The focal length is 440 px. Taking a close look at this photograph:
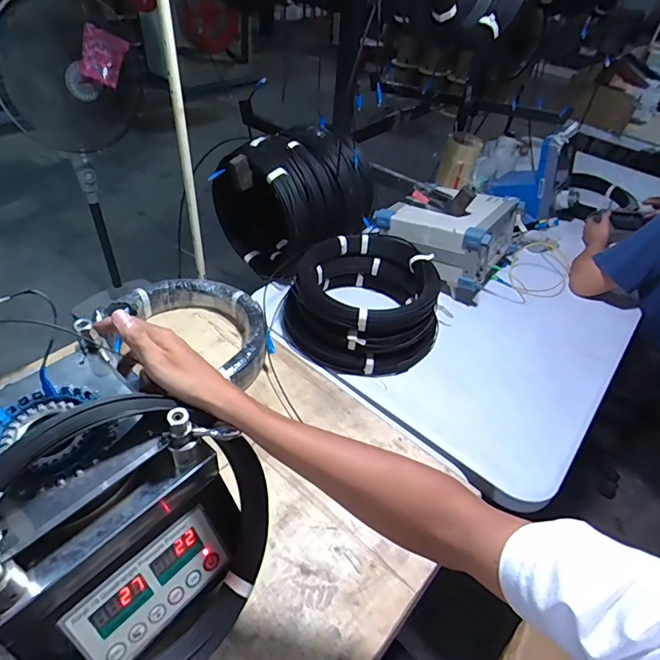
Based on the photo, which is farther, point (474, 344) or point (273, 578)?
point (474, 344)

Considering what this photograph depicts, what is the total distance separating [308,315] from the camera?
0.900m

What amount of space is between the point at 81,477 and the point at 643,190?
1697 mm

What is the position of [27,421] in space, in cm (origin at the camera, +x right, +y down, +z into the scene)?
(-29.4, 8.9, 42.9)

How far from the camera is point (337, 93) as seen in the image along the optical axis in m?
1.112

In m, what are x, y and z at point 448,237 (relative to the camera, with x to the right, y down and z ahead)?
(0.274, -0.213, 1.021)

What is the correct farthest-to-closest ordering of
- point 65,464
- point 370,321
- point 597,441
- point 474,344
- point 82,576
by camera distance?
point 597,441 > point 474,344 > point 370,321 > point 82,576 > point 65,464

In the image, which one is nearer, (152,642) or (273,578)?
(152,642)

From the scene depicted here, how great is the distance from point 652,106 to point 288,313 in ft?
7.382

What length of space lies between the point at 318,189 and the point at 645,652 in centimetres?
92.9

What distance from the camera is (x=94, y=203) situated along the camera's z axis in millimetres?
1656

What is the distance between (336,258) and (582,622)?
2.806 feet

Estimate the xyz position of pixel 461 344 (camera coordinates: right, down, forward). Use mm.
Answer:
(301, 33, 1008)

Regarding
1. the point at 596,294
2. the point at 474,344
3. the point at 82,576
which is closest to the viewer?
the point at 82,576

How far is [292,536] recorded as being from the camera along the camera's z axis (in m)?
0.639

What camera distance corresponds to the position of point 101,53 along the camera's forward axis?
4.094ft

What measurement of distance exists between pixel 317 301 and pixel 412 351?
21.7cm

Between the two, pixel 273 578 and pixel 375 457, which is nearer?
pixel 375 457

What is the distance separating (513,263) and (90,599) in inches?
47.13

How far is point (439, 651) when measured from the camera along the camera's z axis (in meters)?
1.178

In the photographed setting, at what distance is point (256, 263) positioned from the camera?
114.0 cm

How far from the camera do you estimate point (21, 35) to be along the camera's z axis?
126.5 cm

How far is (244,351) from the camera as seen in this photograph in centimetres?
81.3
